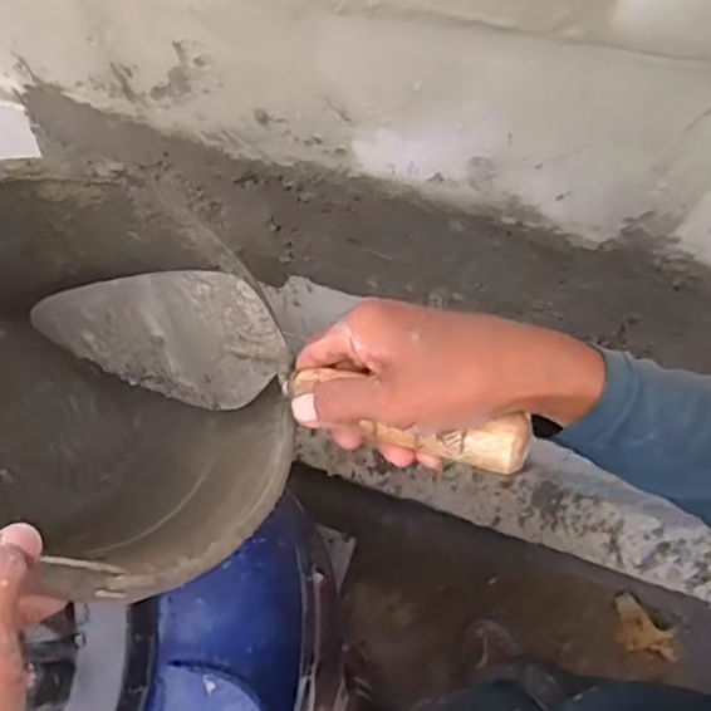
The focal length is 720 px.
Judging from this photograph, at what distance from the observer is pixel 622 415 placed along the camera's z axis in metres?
0.345

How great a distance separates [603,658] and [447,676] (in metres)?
0.294

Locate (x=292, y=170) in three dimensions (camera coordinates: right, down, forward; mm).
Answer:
(-51, -150, 583)

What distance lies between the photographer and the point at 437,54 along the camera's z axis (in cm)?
41.9

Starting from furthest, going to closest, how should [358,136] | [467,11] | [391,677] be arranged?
[391,677] → [358,136] → [467,11]

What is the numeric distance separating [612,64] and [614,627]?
1.222 metres

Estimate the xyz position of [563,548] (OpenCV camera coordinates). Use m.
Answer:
(0.361, 0.335, 1.251)

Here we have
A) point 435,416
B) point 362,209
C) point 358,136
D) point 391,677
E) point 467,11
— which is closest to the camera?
point 435,416

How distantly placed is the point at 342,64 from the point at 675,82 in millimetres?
194

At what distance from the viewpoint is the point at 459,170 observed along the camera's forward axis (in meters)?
0.510

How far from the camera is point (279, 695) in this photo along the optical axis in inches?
25.51

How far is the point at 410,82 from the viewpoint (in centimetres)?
44.6

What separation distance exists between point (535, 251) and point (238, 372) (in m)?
0.266

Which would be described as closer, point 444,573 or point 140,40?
point 140,40

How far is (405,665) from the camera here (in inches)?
53.41

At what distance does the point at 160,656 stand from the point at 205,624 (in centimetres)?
4.3

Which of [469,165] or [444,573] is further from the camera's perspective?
[444,573]

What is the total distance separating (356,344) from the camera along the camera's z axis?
1.200ft

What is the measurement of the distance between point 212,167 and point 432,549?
3.336 ft

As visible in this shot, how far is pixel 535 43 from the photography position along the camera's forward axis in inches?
15.15

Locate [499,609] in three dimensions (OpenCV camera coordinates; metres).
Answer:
(0.277, 0.489, 1.386)

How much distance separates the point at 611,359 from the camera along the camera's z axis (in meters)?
0.348
